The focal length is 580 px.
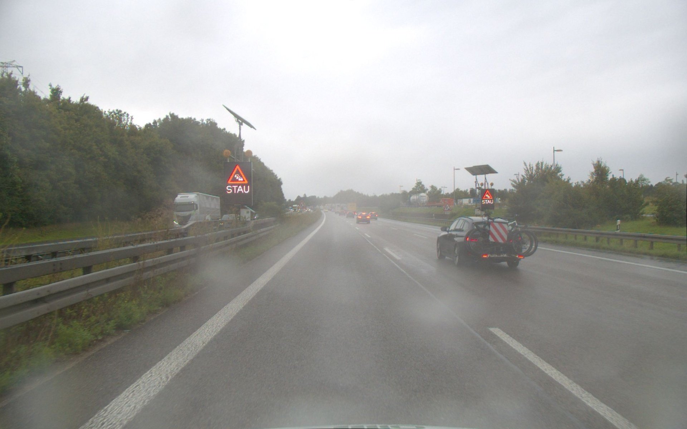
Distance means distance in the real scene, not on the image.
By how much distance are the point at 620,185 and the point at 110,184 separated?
55.4 metres

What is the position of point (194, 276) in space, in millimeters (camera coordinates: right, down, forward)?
(-3412, 1385, 12732)

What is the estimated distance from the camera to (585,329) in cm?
798

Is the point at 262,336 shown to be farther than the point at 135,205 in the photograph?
No

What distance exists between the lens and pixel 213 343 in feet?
22.8

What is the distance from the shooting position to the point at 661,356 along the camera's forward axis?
21.2ft

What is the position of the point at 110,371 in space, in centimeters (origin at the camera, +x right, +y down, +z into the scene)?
(-236, 151, 570)

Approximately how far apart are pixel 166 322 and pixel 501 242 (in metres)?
8.96

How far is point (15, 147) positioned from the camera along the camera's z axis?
169ft

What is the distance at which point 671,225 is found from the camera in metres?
33.7

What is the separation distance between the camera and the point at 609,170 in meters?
45.4

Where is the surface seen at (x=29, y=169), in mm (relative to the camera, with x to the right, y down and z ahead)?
(-29726, -3636, 53760)

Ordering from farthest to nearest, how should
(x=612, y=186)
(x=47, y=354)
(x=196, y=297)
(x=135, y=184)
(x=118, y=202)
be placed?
1. (x=135, y=184)
2. (x=118, y=202)
3. (x=612, y=186)
4. (x=196, y=297)
5. (x=47, y=354)

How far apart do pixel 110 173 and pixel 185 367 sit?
70.8 metres

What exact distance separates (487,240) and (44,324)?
10859 mm

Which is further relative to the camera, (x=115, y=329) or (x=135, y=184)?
(x=135, y=184)

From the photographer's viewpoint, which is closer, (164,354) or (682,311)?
(164,354)

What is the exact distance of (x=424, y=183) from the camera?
236 feet

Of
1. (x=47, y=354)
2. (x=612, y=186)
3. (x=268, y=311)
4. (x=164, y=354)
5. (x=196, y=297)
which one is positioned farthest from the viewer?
(x=612, y=186)

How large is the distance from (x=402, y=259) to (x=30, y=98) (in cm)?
4810

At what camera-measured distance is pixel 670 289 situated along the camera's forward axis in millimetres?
12325

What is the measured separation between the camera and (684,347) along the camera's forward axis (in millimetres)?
6878

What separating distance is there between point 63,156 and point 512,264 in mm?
53160
